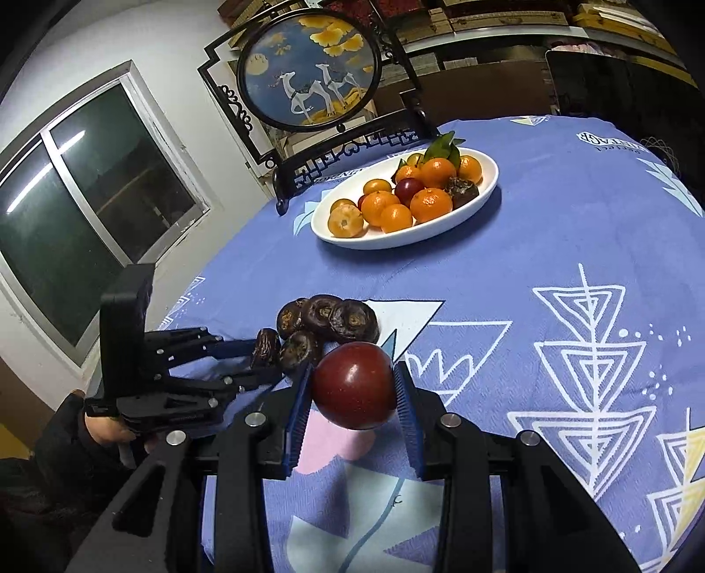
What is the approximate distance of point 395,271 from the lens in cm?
26.6

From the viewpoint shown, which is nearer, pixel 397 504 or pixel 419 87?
pixel 397 504

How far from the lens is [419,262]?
26.1cm

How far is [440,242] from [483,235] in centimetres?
4.6

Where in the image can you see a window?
(88,198)

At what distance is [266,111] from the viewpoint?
0.463 m

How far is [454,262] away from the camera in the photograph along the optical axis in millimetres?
240

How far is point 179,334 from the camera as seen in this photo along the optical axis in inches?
9.00

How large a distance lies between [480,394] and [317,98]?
596mm

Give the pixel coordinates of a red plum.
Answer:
(353, 386)

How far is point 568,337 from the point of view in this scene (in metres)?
0.142

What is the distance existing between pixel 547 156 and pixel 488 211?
0.626 feet

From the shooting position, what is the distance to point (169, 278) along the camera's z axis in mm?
1121

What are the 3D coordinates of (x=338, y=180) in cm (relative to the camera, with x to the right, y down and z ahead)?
(-3.7, -26.3, 55.3)

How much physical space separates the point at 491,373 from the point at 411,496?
92 millimetres

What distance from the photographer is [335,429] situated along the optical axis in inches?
6.89

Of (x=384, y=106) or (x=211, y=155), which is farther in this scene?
(x=211, y=155)

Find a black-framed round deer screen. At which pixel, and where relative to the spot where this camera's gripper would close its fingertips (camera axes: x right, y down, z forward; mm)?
(308, 71), offset (-99, -515, 279)

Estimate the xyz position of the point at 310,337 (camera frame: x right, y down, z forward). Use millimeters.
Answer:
(-36, 30, 215)

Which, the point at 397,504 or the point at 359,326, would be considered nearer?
the point at 397,504
